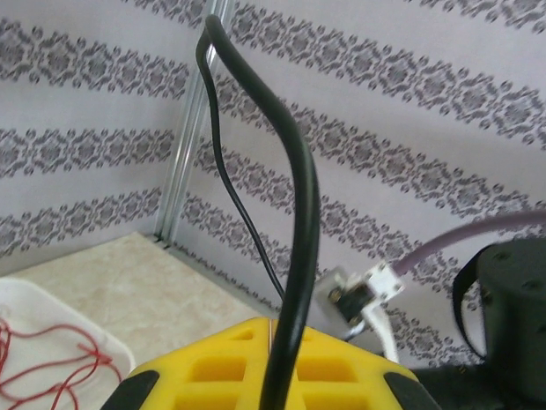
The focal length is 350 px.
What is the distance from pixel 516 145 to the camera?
498 millimetres

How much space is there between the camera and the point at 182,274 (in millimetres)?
684

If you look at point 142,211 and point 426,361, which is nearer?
point 426,361

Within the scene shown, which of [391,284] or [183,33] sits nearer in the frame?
[391,284]

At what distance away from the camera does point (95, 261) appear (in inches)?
24.85

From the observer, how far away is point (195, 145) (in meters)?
0.753

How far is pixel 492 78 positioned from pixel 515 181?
0.499 ft

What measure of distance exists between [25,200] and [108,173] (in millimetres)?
144

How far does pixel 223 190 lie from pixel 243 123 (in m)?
0.150

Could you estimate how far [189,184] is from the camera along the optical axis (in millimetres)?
785

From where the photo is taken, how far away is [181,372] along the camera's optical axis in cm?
6.3

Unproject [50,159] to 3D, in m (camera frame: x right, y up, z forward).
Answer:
(-0.340, 0.070, 0.520)

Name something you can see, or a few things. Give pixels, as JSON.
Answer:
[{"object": "black cable", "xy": [297, 215]}]

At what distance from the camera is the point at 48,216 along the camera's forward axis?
559 mm

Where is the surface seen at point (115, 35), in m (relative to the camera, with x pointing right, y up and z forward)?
(-0.239, 0.257, 0.522)

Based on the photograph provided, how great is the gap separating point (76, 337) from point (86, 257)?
0.729 ft

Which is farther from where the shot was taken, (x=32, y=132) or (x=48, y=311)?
(x=32, y=132)

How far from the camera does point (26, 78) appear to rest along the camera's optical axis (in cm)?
44.4
